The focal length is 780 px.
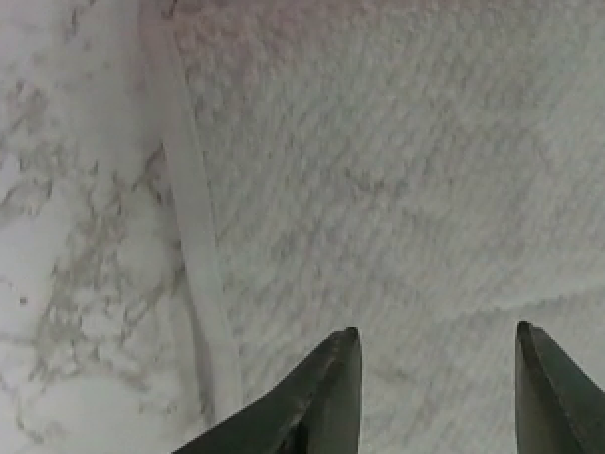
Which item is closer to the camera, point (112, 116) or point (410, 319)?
point (112, 116)

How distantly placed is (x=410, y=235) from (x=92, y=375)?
8.8 centimetres

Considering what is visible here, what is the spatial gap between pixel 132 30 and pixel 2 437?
106 mm

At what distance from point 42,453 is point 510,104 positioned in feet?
0.487

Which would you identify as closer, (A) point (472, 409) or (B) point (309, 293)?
(B) point (309, 293)

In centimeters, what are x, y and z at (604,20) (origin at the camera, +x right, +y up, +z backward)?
(7.6, 5.3, -18.9)

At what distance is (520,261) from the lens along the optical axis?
21.5 cm

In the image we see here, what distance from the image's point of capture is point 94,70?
18.1 centimetres

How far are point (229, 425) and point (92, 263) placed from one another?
0.107 metres

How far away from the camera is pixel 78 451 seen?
0.213 metres

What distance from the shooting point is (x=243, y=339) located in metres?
0.211

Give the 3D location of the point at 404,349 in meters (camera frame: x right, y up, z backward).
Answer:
(0.028, -0.034, -0.212)

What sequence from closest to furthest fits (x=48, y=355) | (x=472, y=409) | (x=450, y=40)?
(x=450, y=40) → (x=48, y=355) → (x=472, y=409)

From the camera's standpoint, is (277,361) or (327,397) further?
(277,361)

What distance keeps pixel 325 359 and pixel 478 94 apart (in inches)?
3.66

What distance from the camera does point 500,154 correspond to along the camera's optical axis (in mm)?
197

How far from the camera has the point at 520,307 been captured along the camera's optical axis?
223 millimetres

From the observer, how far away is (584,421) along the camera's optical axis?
91 millimetres

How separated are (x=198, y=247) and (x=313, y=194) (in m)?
0.033

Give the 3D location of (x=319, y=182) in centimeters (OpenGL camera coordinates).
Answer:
(0.4, 1.1, -18.9)

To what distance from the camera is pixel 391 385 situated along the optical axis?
0.215 metres

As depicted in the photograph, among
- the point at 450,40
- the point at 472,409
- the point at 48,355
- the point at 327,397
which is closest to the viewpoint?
the point at 327,397

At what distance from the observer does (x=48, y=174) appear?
0.187 metres
